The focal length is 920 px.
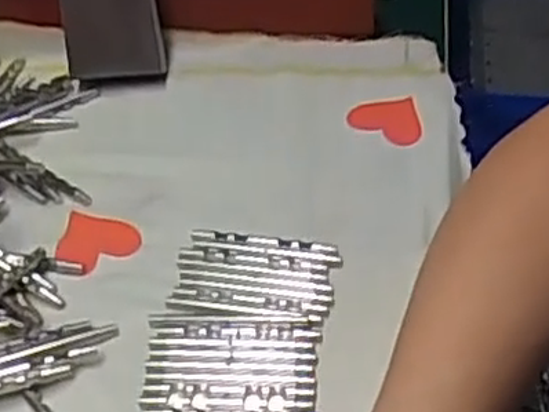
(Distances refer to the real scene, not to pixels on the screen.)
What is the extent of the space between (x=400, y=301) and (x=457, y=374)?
0.10 metres

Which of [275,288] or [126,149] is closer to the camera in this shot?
[275,288]

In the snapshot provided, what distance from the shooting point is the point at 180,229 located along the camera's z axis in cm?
43.3

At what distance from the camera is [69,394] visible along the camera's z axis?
370 millimetres

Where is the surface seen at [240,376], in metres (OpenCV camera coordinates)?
(-0.014, 0.069, 0.367)

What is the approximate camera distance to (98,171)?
1.558 ft

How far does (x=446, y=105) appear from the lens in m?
0.49

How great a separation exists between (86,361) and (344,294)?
0.11 meters

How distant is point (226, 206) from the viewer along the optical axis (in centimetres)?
44.1

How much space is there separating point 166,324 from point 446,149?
17.5 centimetres

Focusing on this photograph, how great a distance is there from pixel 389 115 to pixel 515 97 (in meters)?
1.18

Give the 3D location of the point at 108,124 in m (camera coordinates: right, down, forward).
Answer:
(-0.089, -0.043, 0.505)

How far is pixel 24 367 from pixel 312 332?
117mm

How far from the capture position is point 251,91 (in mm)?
510

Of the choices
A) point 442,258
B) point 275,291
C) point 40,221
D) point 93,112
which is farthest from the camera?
point 93,112

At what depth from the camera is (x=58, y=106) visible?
0.51 meters

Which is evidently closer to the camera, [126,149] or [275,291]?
[275,291]

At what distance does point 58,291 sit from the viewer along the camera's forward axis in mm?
413

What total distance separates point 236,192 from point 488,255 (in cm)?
15.9

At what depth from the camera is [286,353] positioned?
37.4cm

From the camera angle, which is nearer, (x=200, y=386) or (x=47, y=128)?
(x=200, y=386)

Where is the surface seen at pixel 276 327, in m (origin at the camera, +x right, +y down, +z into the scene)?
(0.001, 0.051, 0.383)

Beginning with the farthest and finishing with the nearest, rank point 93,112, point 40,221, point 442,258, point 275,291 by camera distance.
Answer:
point 93,112 → point 40,221 → point 275,291 → point 442,258
